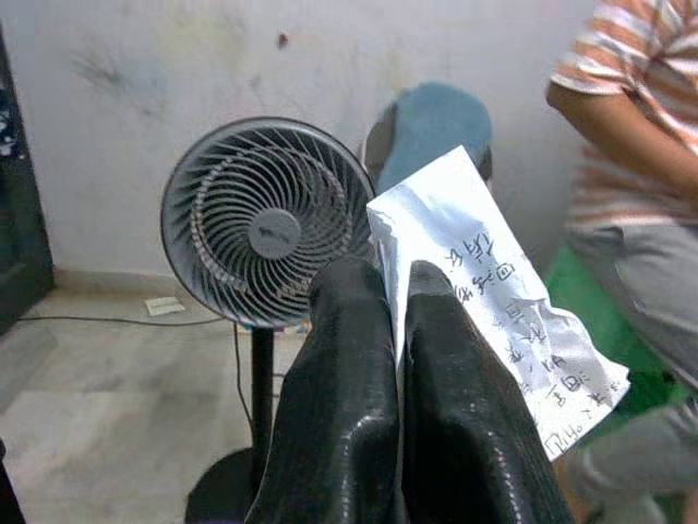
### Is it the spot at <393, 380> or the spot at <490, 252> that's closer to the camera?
the spot at <393, 380>

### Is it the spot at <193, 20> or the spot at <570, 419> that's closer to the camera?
the spot at <570, 419>

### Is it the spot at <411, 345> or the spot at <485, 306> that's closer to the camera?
the spot at <411, 345>

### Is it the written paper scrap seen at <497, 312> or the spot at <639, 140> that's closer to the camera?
the written paper scrap seen at <497, 312>

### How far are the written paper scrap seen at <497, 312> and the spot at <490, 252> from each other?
1.5 cm

